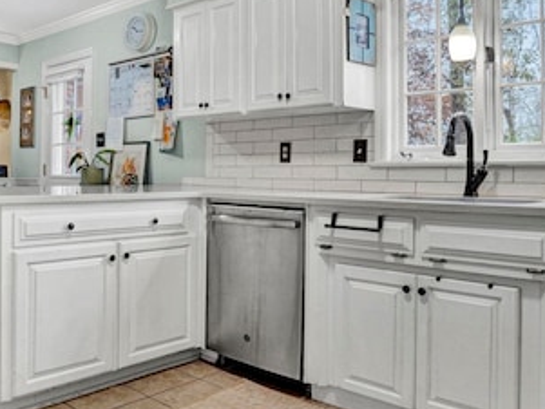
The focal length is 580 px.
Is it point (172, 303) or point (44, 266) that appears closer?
point (44, 266)

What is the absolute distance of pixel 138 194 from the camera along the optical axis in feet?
9.25

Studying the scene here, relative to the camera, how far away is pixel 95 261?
2.66m

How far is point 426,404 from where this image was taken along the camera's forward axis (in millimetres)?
2436

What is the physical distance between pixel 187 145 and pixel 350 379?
215 cm

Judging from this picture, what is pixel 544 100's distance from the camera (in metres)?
2.75

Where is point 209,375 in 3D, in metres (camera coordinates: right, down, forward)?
(-0.35, 0.90, 3.07)

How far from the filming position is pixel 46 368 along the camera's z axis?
2.48 m

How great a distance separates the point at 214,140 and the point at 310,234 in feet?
4.73

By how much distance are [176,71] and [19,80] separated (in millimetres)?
3059

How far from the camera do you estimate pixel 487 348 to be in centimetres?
229

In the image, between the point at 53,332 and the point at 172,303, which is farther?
the point at 172,303

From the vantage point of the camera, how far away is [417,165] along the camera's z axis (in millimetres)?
2961

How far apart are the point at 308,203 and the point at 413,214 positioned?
51 cm

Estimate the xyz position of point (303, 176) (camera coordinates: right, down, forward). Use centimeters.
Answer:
(17, -17, 347)

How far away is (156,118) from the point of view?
4383 mm

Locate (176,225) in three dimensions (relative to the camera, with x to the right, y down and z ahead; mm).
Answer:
(-530, 112, 3104)

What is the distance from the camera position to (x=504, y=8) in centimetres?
285

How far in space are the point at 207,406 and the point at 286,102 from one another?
5.33ft

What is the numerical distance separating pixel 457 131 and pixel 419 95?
416mm

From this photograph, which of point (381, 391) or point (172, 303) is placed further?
point (172, 303)
